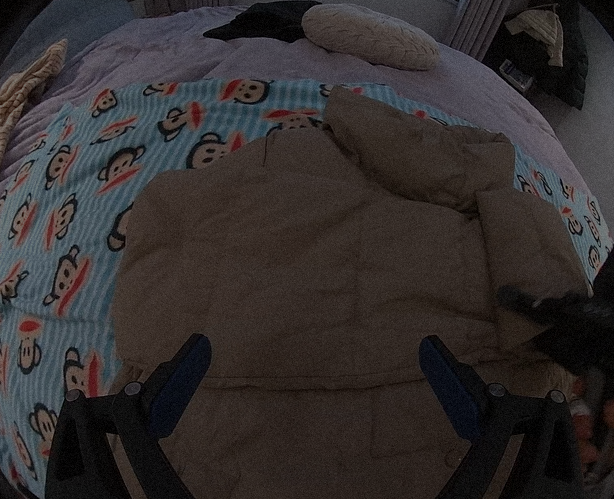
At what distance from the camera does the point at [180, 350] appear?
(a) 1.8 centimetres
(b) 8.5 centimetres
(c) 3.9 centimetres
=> (b)
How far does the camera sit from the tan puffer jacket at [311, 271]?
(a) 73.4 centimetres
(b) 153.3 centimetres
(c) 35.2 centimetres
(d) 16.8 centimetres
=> (d)
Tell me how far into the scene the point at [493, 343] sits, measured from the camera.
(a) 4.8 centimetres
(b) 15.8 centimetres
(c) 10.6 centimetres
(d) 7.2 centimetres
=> (b)
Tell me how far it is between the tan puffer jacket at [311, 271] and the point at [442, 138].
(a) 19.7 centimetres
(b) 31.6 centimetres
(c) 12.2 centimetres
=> (a)
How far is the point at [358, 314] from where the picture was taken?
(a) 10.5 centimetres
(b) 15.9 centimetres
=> (b)
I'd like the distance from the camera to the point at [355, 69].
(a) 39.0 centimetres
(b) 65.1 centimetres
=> (a)
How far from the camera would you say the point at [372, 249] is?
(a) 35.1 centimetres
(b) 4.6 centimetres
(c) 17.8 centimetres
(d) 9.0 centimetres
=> (c)
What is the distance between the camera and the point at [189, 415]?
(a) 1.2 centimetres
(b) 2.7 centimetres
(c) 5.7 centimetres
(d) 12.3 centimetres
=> (d)
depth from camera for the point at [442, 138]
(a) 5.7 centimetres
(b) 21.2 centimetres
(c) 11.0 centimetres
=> (b)
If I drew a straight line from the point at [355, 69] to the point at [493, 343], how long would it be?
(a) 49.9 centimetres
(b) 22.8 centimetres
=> (a)
